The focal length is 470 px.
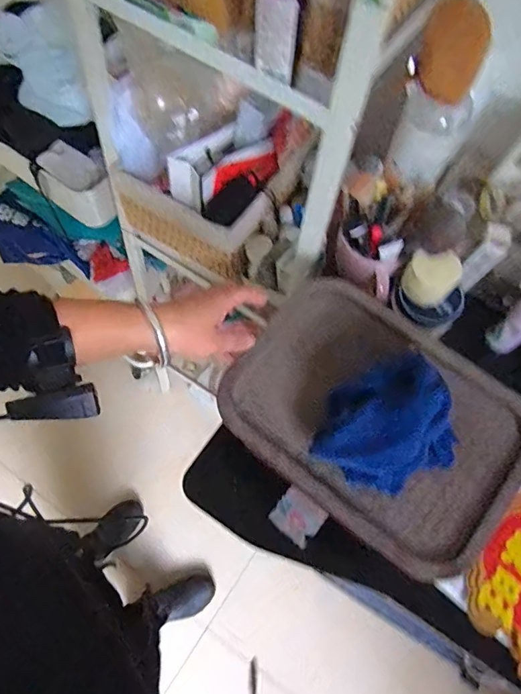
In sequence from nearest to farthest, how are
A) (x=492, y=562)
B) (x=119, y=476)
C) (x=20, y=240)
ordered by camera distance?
(x=492, y=562), (x=20, y=240), (x=119, y=476)

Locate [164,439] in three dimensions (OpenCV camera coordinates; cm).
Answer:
(-28.9, 27.8, 136.7)

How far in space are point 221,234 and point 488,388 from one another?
0.386m

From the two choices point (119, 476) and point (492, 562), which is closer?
point (492, 562)

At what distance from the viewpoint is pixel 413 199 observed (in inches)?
22.83

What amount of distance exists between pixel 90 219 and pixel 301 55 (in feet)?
1.578

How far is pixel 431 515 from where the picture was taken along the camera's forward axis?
438mm

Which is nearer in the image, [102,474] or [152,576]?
[152,576]

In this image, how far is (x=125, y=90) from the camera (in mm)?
601

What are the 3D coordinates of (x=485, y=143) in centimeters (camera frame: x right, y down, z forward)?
(27.8, -25.0, 60.7)

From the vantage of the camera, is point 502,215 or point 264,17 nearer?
point 264,17

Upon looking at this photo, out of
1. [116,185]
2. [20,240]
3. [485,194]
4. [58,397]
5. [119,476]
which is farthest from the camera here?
[119,476]

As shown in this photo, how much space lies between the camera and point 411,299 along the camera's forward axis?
2.012 feet

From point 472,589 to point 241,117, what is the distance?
0.654m

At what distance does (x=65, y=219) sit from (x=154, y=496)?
30.70 inches

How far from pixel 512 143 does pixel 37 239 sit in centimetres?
86.5

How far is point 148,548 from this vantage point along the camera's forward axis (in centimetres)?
124.2

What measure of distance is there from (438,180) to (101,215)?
0.522 m

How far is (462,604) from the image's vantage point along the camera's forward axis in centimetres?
50.8

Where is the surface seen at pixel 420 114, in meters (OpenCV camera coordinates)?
(0.182, -0.265, 0.558)

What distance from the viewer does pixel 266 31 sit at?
407 mm

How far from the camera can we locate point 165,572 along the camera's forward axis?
1196 mm

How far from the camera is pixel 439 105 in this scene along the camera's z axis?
0.541 metres
